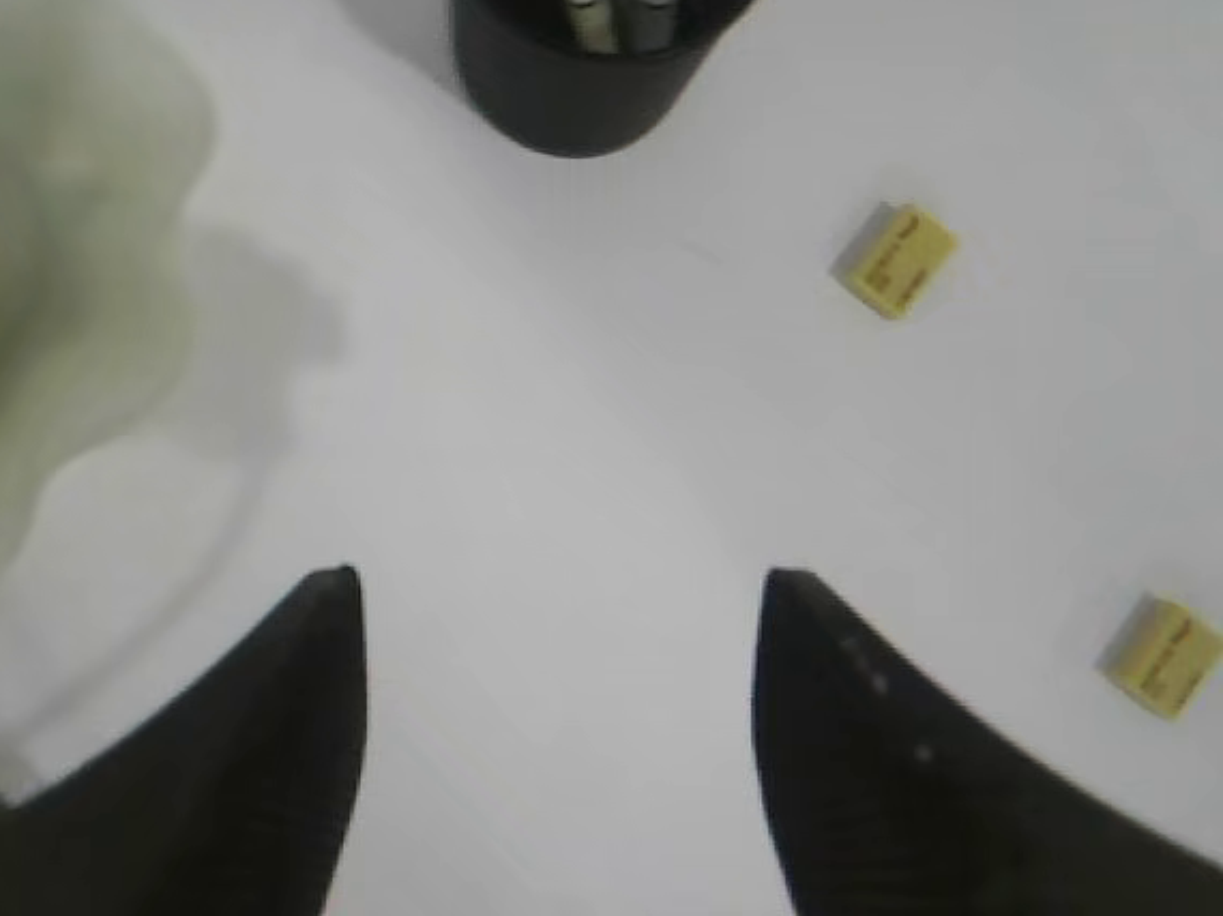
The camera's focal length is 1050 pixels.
**Question:** Horizontal direction for moving the pen holder located at (614, 35) to the plate located at (43, 211)? (left/right)
**Answer:** left

**Question:** Is the eraser located at (893, 256) too wide to go between the gripper's fingers at their full opening of 0.01 m? Answer yes or no.
**Answer:** yes

**Question:** Starting from the pen holder located at (614, 35), which way in the image do you go to reach the plate located at (43, 211): up or down?
**Answer:** down

**Question:** To reach the eraser located at (893, 256) in this image, which way should the pen holder located at (614, 35) go vertically?
**Answer:** down

**Question:** Locate the pen holder located at (614, 35) first; is the eraser located at (893, 256) on its left or right side in the image?
**Answer:** right

